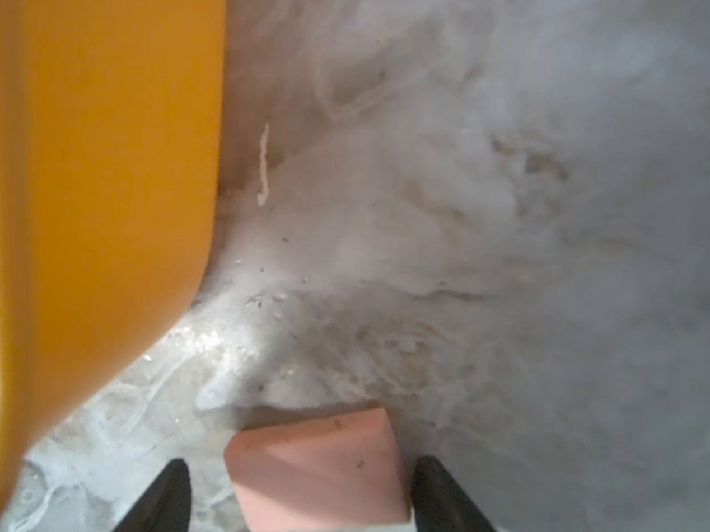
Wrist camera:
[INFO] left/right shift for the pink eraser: Right 0.1 inches.
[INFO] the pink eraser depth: 3.7 inches.
